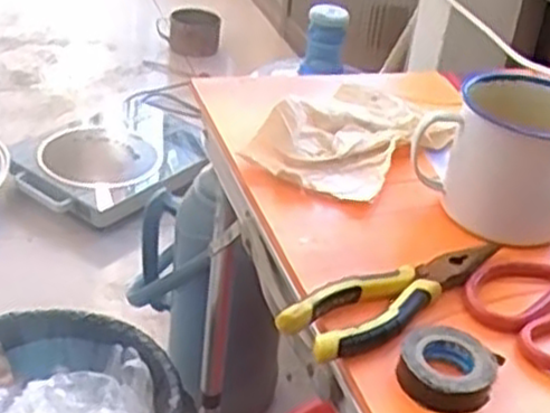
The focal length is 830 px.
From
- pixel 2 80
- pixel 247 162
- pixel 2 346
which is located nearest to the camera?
pixel 247 162

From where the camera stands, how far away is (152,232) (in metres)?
1.021

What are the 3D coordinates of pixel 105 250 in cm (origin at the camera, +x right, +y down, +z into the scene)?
(-29.1, 7.5, 142.3)

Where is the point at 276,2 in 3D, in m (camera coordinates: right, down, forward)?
(0.004, -0.484, 1.974)

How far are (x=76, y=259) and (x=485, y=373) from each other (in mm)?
1051

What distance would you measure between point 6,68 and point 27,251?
0.602 m

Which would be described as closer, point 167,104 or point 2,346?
point 2,346

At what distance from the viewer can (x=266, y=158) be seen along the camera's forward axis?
64.2 cm

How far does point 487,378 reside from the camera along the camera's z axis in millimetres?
461

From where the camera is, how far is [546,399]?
47.7 centimetres

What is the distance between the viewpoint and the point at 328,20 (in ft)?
3.425

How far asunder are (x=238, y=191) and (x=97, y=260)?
814 millimetres

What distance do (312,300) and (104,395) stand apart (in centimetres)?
40.1

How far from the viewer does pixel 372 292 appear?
1.726 feet

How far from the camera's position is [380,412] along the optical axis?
1.513 feet

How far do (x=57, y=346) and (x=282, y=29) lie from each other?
48.13 inches

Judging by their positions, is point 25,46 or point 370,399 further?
point 25,46

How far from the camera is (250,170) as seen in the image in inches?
25.43

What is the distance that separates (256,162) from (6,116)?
47.48 inches

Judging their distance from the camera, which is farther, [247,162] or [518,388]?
[247,162]

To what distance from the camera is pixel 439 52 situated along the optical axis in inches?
44.51

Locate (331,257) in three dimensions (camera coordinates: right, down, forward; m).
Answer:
(0.039, 0.035, 0.569)

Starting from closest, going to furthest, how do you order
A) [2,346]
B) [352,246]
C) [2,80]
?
1. [352,246]
2. [2,346]
3. [2,80]
